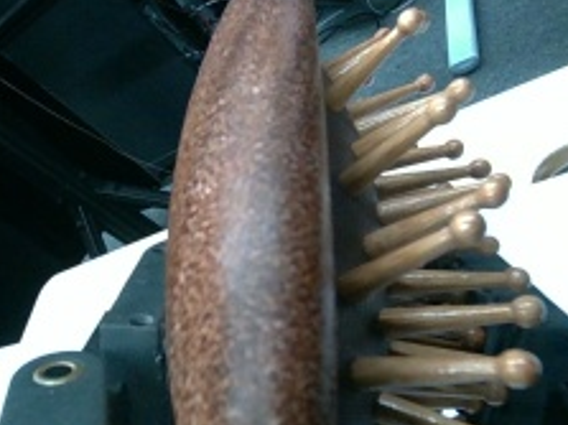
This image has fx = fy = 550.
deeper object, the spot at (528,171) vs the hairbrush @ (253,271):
the spot at (528,171)
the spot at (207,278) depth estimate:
2.4 inches
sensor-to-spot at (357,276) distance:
2.9 inches
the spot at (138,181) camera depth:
65.3 inches
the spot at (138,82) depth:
61.6 inches
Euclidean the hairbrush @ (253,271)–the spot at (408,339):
1.3 inches
